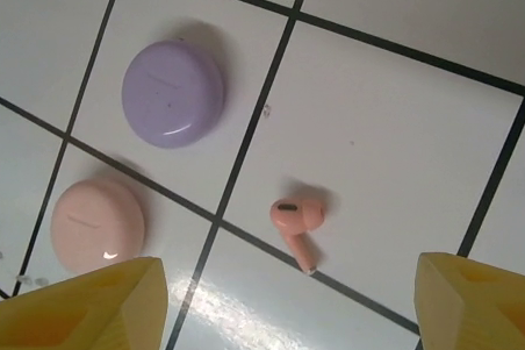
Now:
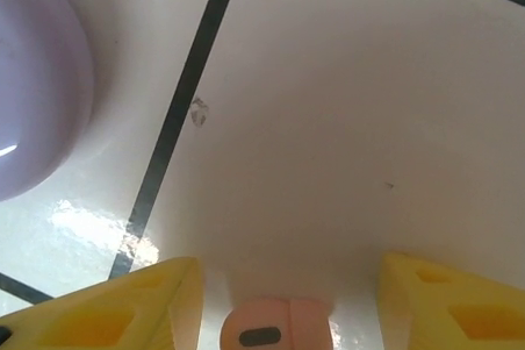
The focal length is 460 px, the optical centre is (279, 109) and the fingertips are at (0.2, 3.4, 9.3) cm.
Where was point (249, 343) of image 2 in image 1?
[281, 208]
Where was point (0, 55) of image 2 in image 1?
[190, 81]
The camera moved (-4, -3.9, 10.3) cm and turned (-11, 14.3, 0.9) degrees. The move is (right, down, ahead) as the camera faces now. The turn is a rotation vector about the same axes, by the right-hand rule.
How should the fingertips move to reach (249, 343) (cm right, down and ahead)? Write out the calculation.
Match in image 1: (281, 208)
Lens distortion: small
Corrected for the turn = (281, 208) rotated by (11, -14.3, -0.9) degrees = (166, 120)
Disparity in y = 120 - 343 = -223 px
Pixels from centre = 120 - 109 = 11 px
Depth = (focal length * move down - pixels from centre * move ahead) / disparity = (460 * (-3.9) - 11 * 10.3) / (-223) = (-1794 - 113.3) / (-223) = -1907.3 / (-223) = 8.6 cm
Right of the camera = (x - centre x) * depth / focal length = (249 - 279) * 8.6 / 460 = -0.6 cm
Down from the camera = (y - centre y) * depth / focal length = (343 - 109) * 8.6 / 460 = 4.4 cm
Offset = (right, down, depth) - fingertips = (-0.6, 4.4, 8.6) - (0.2, 3.4, 9.3) = (-0.8, 1.0, -0.7) cm
Is that point where the fingertips would close? yes
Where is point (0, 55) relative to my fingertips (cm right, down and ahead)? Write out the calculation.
Match in image 1: (190, 81)
Lens distortion: small
Corrected for the turn = (190, 81) rotated by (11, -14.3, -0.9) degrees = (55, -14)
Disparity in y = -14 - 55 = -69 px
Pixels from centre = -14 - 109 = -123 px
Depth = (focal length * move down - pixels from centre * move ahead) / disparity = (460 * (-3.9) - (-123) * 10.3) / (-69) = (-1794 - (-1266.9)) / (-69) = -527.1 / (-69) = 7.6 cm
Right of the camera = (x - centre x) * depth / focal length = (0 - 279) * 7.6 / 460 = -4.6 cm
Down from the camera = (y - centre y) * depth / focal length = (55 - 109) * 7.6 / 460 = -0.9 cm
Offset = (right, down, depth) - fingertips = (-4.6, -0.9, 7.6) - (0.2, 3.4, 9.3) = (-4.8, -4.3, -1.7) cm
Is that point where the fingertips would close? no
